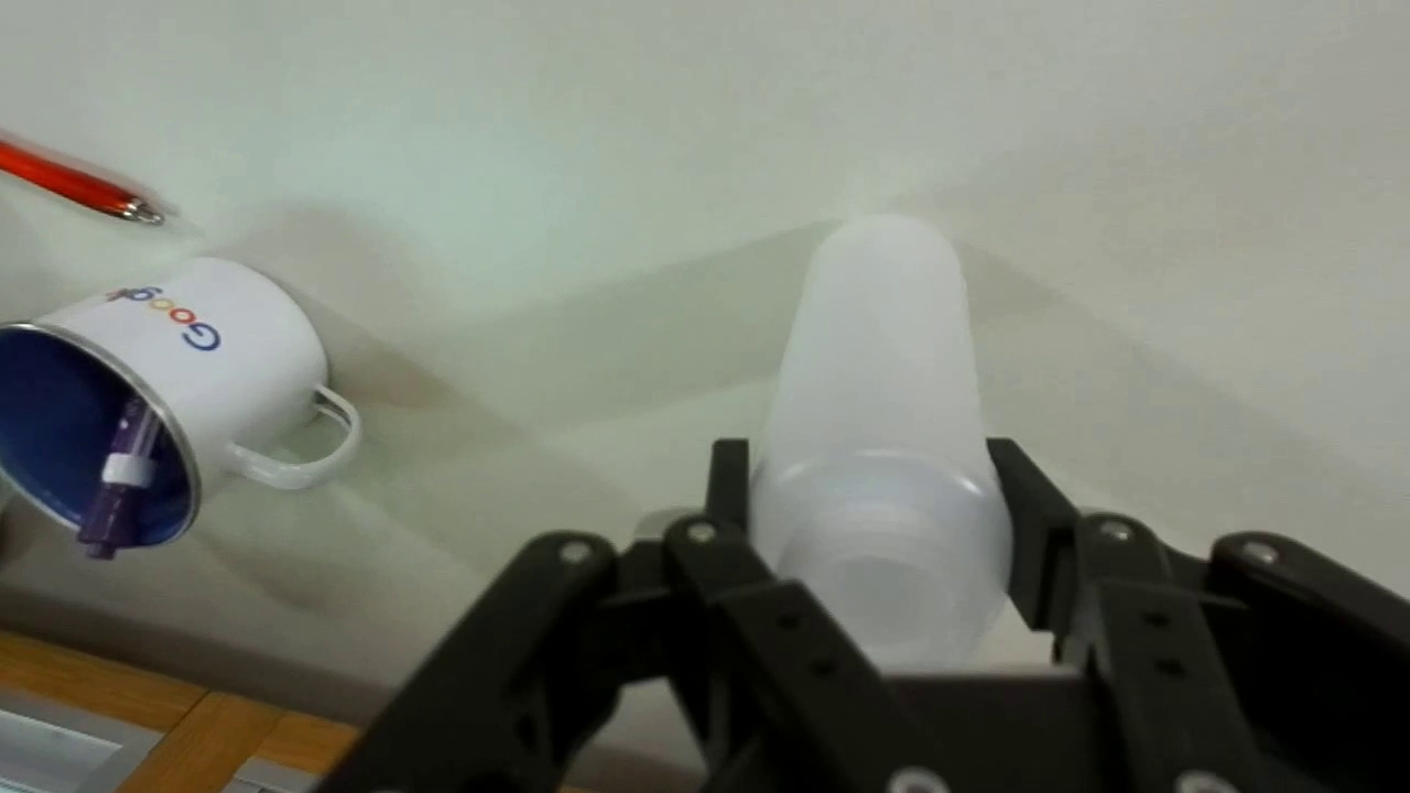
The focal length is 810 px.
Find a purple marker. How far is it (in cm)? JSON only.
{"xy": [129, 469], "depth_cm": 31.8}
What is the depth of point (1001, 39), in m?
0.249
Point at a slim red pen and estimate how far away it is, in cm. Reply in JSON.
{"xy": [56, 177], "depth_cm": 34.0}
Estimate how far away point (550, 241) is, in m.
0.316
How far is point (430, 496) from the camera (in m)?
0.401
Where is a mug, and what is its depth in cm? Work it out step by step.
Pixel: (203, 343)
Endpoints: (127, 287), (200, 505)
Size in the image = √((200 − 127)² + (505 − 287)²) = 230 px
True size ≈ 8.9 cm
Depth = focal length × true size ÷ size in the image = 810 × 8.9 ÷ 230 = 31.3 cm
